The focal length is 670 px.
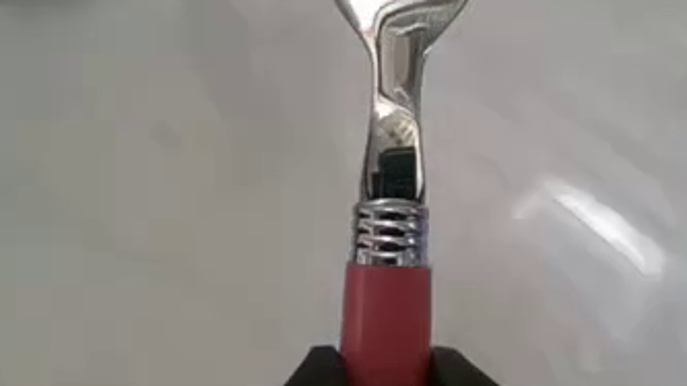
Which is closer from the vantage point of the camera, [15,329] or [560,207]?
[560,207]

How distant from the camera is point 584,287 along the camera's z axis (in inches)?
8.72

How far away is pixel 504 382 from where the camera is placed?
21.7 centimetres

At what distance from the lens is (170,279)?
268 mm

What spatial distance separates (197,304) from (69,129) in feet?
0.37

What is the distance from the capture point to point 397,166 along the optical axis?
0.350ft

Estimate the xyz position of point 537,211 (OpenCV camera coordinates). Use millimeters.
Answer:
(67, 7, 235)

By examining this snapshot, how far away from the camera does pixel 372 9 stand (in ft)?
0.38

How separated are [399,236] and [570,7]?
0.19 meters

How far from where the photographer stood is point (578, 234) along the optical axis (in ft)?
0.75

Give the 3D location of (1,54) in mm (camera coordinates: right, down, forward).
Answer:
(-174, -70, 344)

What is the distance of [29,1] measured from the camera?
35.1 centimetres

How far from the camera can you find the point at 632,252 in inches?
8.71

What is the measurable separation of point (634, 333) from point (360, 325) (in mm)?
149

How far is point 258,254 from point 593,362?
0.414 feet

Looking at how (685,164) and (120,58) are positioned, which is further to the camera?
(120,58)
